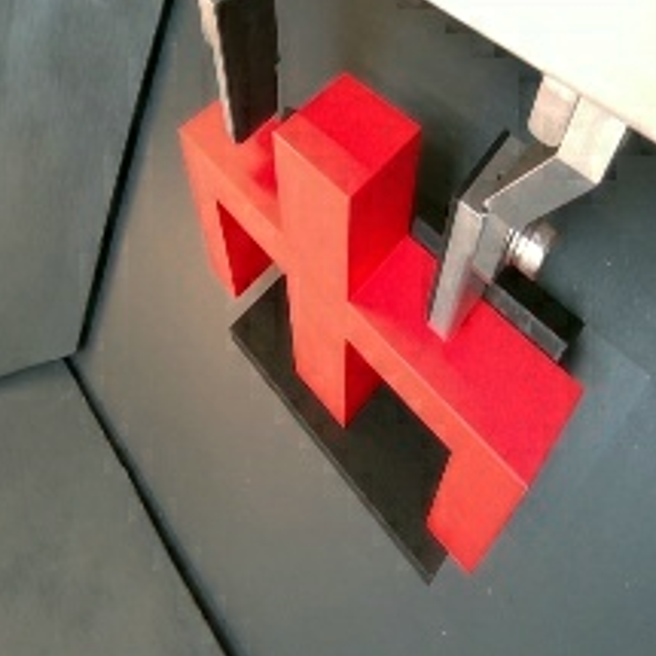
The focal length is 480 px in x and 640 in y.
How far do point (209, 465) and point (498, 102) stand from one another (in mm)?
222

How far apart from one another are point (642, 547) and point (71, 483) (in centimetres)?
33.6

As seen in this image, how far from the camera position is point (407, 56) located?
0.21 metres

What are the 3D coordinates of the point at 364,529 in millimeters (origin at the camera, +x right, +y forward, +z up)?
(18, 237, -74)

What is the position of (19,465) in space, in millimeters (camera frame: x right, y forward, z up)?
(-225, 342, -75)

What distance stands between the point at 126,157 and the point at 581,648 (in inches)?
12.93

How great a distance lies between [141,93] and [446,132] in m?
0.21

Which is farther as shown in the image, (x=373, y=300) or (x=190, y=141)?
(x=190, y=141)

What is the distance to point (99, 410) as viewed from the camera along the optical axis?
0.36 meters

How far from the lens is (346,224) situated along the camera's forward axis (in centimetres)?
12.7

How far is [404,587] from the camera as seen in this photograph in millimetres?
228

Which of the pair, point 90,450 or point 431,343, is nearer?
point 431,343

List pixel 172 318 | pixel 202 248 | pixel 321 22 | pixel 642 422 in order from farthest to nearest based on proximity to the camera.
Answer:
pixel 172 318 > pixel 202 248 > pixel 321 22 > pixel 642 422

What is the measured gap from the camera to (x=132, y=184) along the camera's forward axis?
0.32 meters

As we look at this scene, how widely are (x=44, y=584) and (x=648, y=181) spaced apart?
0.37 m

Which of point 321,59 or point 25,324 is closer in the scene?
point 321,59

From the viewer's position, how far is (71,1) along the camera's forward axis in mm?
271

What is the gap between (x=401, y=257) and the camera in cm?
15.5

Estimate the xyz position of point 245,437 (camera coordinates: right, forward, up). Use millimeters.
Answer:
(-48, 278, -48)

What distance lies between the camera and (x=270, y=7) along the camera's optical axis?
14.4cm

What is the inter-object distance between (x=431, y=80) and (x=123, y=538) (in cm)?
28.5

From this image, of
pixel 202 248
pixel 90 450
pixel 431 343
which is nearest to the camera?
pixel 431 343

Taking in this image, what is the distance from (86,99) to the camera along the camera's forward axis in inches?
11.50
